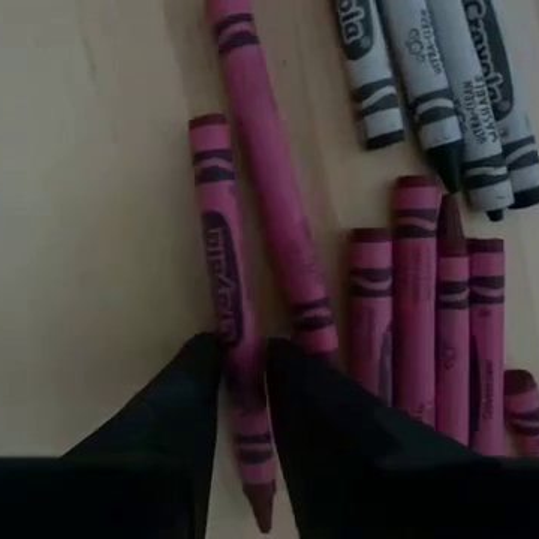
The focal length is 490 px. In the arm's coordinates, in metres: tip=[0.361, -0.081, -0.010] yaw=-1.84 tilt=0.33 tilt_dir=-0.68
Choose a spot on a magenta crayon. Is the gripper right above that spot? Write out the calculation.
Magenta crayon: pixel (526, 410)
Going straight down, the gripper lands at: (247, 354)
Error right in the image ≈ 0.066 m
Error up in the image ≈ -0.014 m
Image right, in the arm's axes = (cos(yaw), sin(yaw)) = (cos(-1.84), sin(-1.84)) = (-0.266, -0.964)
Image up, in the arm's axes = (-sin(yaw), cos(yaw)) = (0.964, -0.266)
Move = error right · image right + error up · image up = 0.066 · (-0.266, -0.964) + (-0.014) · (0.964, -0.266) = (-0.031, -0.060) m
Target = tip + move = (0.361, -0.081) + (-0.031, -0.060) = (0.330, -0.141) m
Length of the move = √((-0.031)² + (-0.060)²) = 0.068 m
Lined up (within 0.02 m)? 0.068 ≥ 0.02, so no
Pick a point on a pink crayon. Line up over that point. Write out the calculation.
Pink crayon: pixel (369, 249)
Going straight down, the gripper lands at: (247, 354)
Error right in the image ≈ 0.025 m
Error up in the image ≈ 0.023 m
Image right, in the arm's axes = (cos(yaw), sin(yaw)) = (cos(-1.84), sin(-1.84)) = (-0.266, -0.964)
Image up, in the arm's axes = (-sin(yaw), cos(yaw)) = (0.964, -0.266)
Move = error right · image right + error up · image up = 0.025 · (-0.266, -0.964) + 0.023 · (0.964, -0.266) = (0.016, -0.030) m
Target = tip + move = (0.361, -0.081) + (0.016, -0.030) = (0.377, -0.111) m
Length of the move = √(0.016² + (-0.030)²) = 0.034 m
Lined up before the move (within 0.02 m)? 0.034 ≥ 0.02, so no
